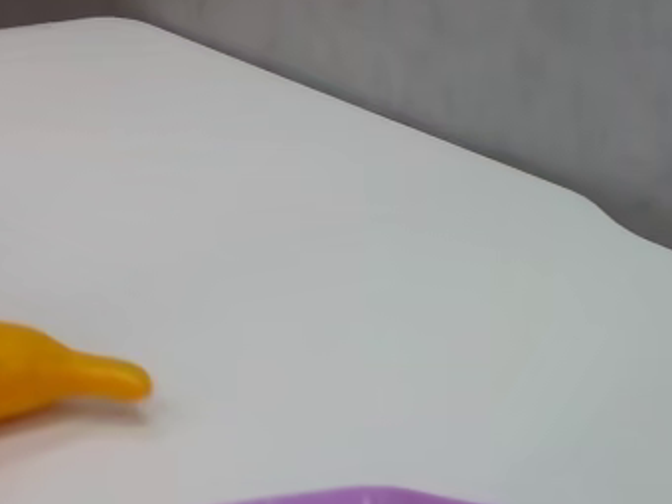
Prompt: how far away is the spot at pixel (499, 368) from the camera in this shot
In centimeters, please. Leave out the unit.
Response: 48

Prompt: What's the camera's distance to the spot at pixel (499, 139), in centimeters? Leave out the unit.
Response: 70

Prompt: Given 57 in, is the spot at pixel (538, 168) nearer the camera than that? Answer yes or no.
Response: yes

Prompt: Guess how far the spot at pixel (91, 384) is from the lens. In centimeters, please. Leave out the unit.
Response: 41

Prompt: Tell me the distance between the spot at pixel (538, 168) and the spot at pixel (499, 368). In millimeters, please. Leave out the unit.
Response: 233

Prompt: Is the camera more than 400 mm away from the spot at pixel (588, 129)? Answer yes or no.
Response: yes

